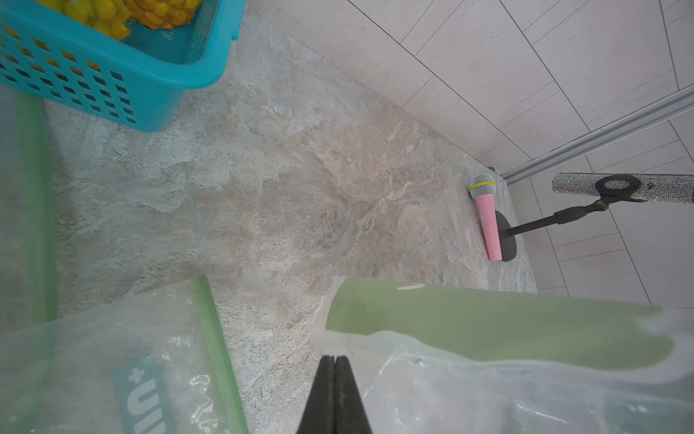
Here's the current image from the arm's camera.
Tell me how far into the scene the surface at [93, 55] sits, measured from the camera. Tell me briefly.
Somewhere near 12.0 centimetres.
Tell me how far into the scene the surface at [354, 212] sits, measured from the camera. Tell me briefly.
That's 32.6 centimetres.
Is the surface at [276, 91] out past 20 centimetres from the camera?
yes
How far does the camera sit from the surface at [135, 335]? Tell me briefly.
About 16.2 centimetres.
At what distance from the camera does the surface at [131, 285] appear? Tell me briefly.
About 17.5 centimetres.
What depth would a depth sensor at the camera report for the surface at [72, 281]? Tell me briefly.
The surface at [72, 281] sits about 15.9 centimetres away.
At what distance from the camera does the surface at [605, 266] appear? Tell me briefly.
Its depth is about 56.1 centimetres.
